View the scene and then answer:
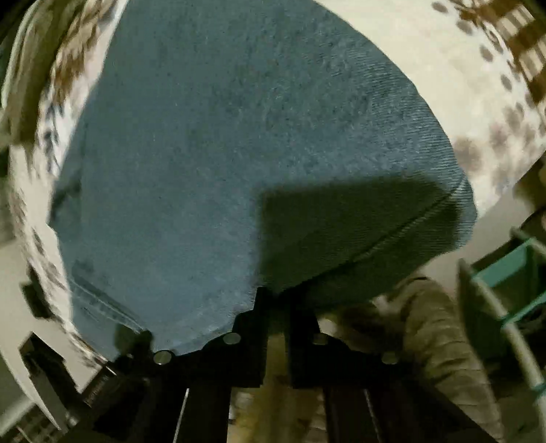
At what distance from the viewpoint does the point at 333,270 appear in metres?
0.10

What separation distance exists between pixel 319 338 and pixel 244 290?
2.42 inches

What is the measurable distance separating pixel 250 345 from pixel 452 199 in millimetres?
106

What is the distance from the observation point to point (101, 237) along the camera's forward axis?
0.428ft

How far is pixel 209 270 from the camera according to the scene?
0.410 ft

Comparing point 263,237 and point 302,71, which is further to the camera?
point 263,237

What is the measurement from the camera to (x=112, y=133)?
10.1 cm

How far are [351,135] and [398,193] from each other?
3.1 cm

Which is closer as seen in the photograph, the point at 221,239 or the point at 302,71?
the point at 302,71

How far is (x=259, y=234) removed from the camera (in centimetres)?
10.7

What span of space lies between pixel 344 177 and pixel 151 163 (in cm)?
9.8

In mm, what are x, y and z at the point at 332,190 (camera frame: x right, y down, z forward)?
(25, -13, 91)

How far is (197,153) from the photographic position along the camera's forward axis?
3.93 inches

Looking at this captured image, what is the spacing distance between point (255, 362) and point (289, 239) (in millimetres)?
57

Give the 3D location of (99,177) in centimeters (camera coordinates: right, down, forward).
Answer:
(-11.2, -3.1, 11.2)

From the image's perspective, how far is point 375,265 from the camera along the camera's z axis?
0.307 feet

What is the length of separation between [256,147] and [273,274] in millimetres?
63

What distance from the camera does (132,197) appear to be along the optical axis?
0.376ft

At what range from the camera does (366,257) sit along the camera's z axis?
3.70 inches

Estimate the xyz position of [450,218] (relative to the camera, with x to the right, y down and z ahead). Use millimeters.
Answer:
(82, -3, 79)

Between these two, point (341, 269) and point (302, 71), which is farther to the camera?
point (341, 269)
